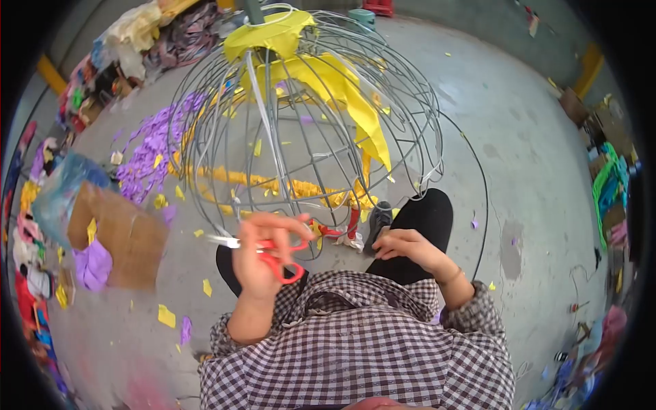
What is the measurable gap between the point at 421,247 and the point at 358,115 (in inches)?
11.83

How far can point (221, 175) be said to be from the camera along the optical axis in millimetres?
578

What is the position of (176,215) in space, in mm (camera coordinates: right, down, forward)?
(-929, 15, 1129)

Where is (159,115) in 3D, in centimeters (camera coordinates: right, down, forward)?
(-162.7, -98.0, 148.6)

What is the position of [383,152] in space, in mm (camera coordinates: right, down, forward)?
(149, -141, 468)

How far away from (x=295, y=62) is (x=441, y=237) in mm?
562

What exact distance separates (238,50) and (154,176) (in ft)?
4.82

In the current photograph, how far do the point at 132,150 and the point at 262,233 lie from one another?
7.269 feet

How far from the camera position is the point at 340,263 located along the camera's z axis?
37.73 inches

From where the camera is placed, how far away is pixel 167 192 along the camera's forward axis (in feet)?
3.97

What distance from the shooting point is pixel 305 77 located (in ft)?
1.23

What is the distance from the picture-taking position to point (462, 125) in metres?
1.15

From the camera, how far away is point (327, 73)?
1.291ft

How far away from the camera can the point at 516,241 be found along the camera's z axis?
874 mm

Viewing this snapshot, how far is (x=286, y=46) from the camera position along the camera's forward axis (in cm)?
29.5

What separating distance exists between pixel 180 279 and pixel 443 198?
1.31m

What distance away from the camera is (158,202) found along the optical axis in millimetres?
1160

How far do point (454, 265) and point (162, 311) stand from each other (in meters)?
1.45
